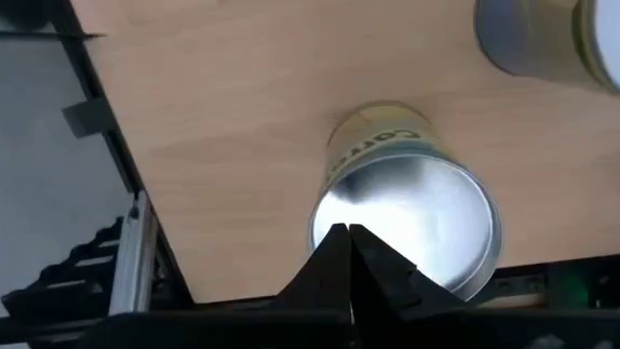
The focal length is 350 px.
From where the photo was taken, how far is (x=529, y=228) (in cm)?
22.1

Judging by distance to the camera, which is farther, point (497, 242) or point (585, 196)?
point (585, 196)

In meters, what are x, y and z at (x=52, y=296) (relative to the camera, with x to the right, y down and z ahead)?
(-0.266, 0.126, 0.363)

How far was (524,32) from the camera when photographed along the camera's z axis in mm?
134

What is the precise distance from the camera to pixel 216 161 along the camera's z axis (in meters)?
0.227

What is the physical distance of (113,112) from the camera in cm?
22.2

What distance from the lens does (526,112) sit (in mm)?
195

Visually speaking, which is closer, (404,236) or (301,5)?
(404,236)

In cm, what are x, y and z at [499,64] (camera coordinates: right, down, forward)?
(10.0, -5.8, 18.2)

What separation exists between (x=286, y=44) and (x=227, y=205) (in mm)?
111

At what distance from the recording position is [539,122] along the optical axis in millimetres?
196

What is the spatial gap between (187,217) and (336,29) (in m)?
0.157

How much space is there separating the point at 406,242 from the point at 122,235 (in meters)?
0.246

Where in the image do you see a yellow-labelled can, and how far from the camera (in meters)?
(407,224), 0.117 meters

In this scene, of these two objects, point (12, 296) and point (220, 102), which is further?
point (12, 296)

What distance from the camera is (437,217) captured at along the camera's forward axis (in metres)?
0.117

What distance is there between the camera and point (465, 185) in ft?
0.382

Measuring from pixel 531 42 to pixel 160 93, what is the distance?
7.64 inches
